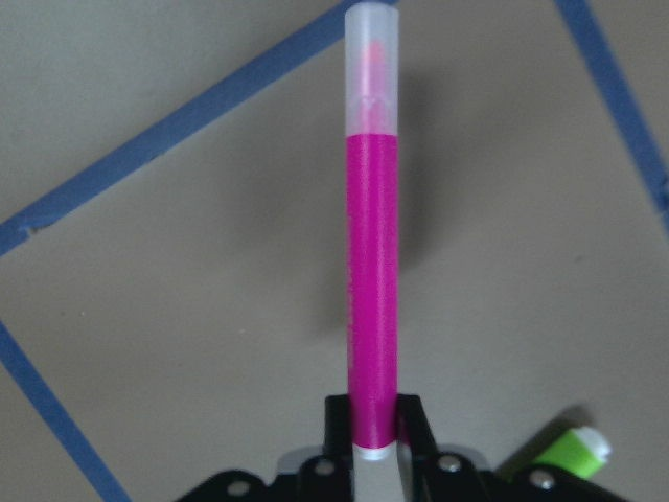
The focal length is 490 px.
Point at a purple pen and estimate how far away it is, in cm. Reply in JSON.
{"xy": [370, 20], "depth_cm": 13.7}
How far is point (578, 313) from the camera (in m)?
0.19
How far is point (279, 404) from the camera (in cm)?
20.2
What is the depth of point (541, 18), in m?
0.17
